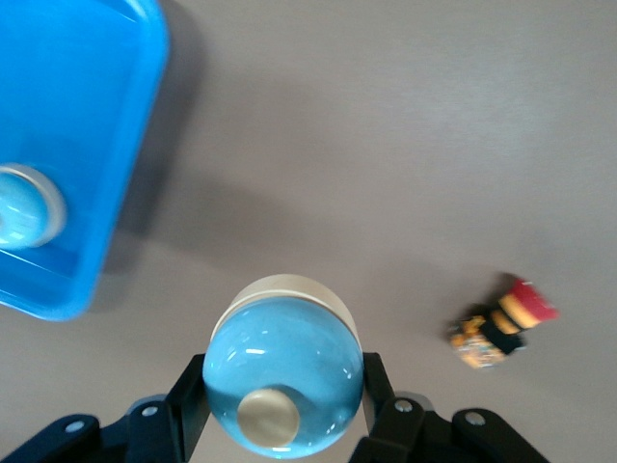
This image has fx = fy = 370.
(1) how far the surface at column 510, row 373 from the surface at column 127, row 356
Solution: roughly 35.6 cm
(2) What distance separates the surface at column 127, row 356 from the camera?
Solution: Close to 34.9 cm.
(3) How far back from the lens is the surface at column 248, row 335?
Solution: Maybe 12.5 cm.
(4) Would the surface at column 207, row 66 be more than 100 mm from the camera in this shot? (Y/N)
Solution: Y.
